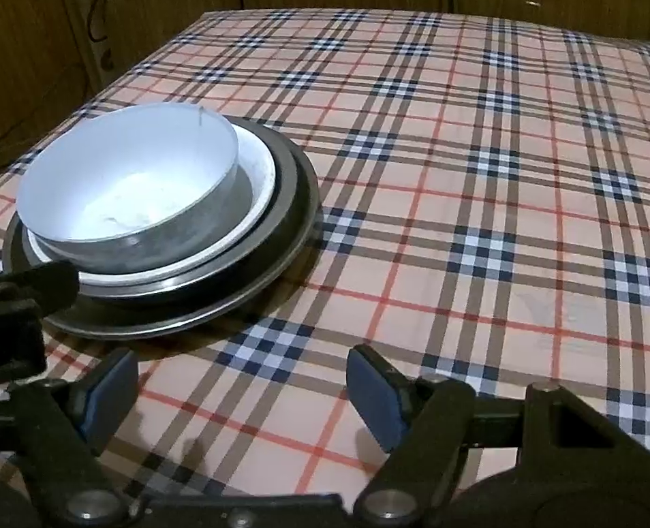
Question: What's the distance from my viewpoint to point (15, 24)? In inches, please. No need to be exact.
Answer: 35 in.

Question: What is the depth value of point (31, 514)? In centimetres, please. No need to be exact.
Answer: Looks like 5 cm.

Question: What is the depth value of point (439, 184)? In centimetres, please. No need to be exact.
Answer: It's about 35 cm away.

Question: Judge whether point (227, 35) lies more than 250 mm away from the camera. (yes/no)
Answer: yes

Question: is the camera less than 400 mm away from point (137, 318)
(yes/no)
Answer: yes

